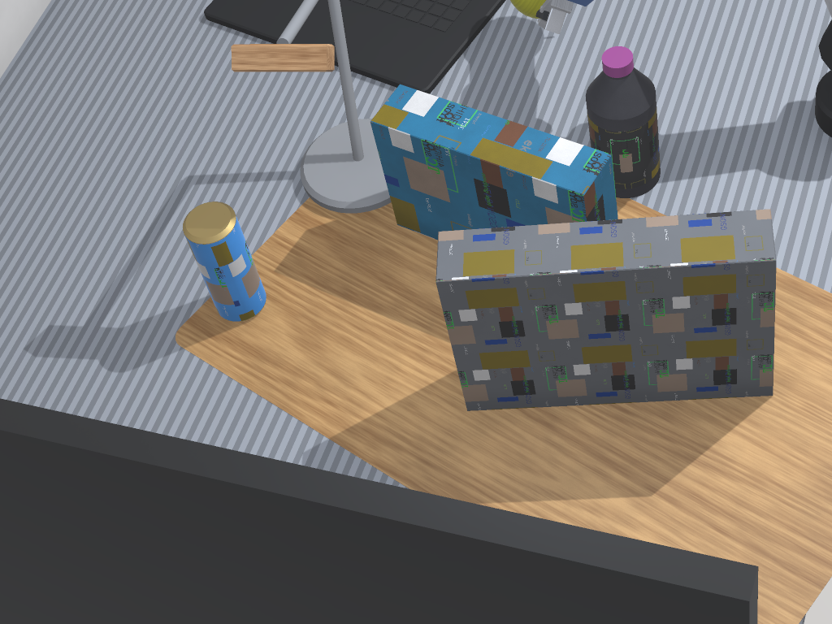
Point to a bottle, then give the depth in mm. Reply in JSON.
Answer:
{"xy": [625, 123], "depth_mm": 1575}

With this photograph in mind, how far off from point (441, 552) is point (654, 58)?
1.03 meters

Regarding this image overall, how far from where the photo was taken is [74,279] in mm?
1719

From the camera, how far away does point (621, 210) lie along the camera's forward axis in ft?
5.43

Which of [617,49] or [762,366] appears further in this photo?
[617,49]

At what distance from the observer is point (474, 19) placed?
1845 millimetres

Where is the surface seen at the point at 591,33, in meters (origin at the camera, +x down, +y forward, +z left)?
(-0.313, 1.817, -0.197)

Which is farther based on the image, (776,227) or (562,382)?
(776,227)

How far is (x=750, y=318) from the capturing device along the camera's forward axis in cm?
139.9

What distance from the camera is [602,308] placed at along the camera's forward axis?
4.582 feet

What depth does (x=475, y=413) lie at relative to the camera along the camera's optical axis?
1533 millimetres

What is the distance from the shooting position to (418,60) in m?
1.82

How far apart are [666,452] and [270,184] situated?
549 mm

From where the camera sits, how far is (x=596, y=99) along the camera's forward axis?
157.8 centimetres

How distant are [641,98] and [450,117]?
7.39 inches

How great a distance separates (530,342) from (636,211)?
27.5cm

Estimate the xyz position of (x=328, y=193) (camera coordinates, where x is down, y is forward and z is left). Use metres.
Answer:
(-0.125, 1.709, 0.093)

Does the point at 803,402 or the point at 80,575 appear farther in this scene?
the point at 803,402
